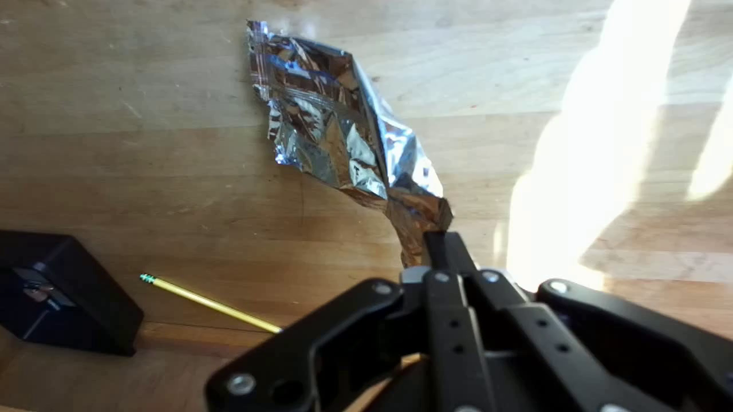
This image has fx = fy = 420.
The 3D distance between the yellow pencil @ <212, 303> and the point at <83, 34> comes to 11.6 inches.
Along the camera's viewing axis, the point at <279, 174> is 12.0 inches out.
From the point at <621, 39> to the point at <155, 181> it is 12.9 inches.
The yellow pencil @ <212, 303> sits 18.1 inches from the camera.
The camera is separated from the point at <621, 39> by 7.8 inches.
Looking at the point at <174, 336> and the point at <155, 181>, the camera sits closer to the point at <155, 181>.
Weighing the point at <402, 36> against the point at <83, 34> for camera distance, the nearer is the point at <402, 36>.
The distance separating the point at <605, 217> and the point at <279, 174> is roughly 8.8 inches.
